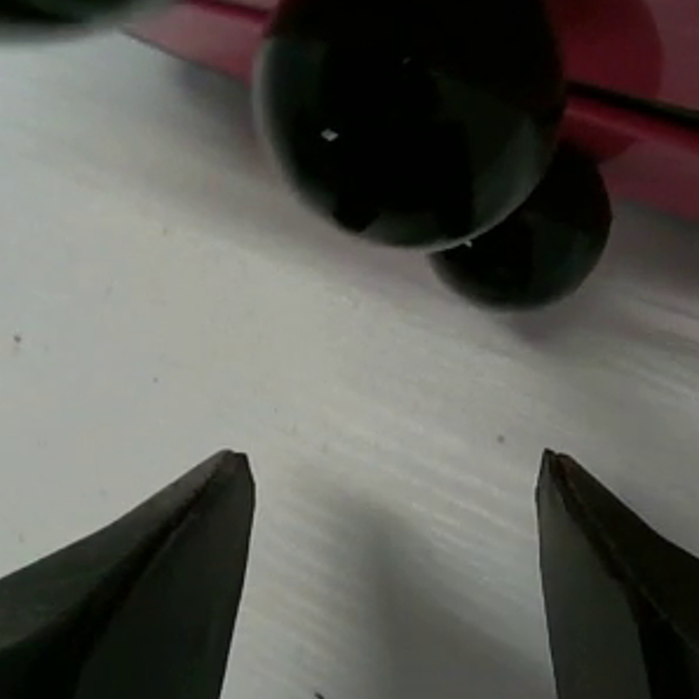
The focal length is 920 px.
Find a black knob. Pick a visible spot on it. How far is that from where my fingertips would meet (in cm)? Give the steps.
Where the fingertips would meet: at (393, 477), depth: about 14.9 cm
Black knob: at (409, 69), depth: about 8.6 cm
Forward = object depth - fingertip depth = 8.6 - 14.9 = -6.3 cm
Right of the fingertips: about 0.4 cm
Down from the fingertips: about -4.5 cm
Distance = sqrt(forward^2 + right^2 + down^2) = sqrt((-6.3)^2 + 0.4^2 + (-4.5)^2) = 7.8 cm
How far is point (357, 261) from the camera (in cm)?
19.3
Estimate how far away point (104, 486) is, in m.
0.208
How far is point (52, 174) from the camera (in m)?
0.215
